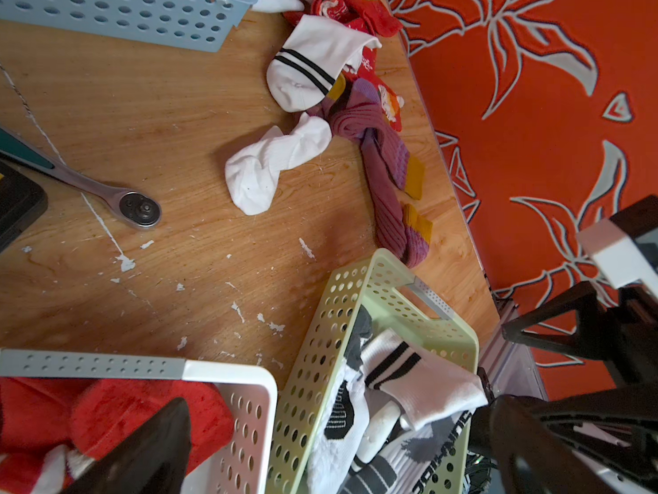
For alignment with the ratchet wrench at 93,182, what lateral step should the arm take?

Left: 18.9cm

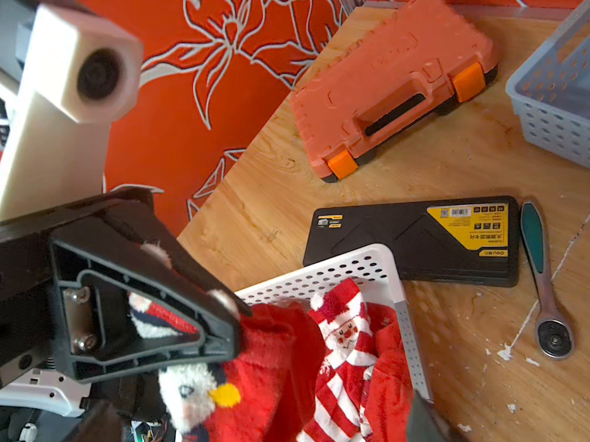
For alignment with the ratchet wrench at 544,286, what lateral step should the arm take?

Right: 26.6cm

